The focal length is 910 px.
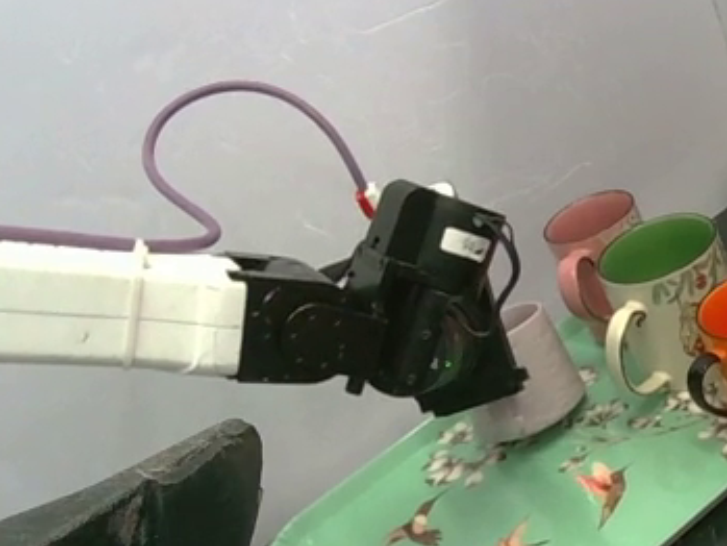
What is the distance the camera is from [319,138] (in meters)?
0.820

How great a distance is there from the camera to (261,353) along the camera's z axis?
48.7 cm

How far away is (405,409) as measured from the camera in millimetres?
902

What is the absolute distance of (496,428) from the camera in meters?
0.739

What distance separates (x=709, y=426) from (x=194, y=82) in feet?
1.608

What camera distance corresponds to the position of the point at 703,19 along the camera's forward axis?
0.928m

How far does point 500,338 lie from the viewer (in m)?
0.609

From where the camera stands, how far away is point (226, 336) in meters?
0.478

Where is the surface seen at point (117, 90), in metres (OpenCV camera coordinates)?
(-0.183, -0.139, 0.762)

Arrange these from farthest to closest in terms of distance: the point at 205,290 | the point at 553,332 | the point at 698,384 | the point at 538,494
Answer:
the point at 553,332
the point at 538,494
the point at 698,384
the point at 205,290

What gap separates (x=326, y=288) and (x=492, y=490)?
0.307 meters

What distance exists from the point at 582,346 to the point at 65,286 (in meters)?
0.512

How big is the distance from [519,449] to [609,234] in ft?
0.643

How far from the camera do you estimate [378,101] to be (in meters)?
0.829

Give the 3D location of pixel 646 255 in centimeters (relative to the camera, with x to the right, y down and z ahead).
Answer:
(23.2, -1.6, 71.9)

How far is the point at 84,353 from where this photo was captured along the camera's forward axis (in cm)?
45.8

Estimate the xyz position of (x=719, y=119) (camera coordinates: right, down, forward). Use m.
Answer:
(0.393, -0.173, 0.961)

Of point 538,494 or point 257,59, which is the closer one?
point 538,494

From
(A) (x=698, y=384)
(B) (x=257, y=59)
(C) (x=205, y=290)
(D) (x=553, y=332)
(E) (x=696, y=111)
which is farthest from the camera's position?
(E) (x=696, y=111)

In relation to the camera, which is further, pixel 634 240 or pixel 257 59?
pixel 257 59

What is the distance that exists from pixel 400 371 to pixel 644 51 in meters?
0.553

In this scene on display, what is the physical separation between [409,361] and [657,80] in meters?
0.554
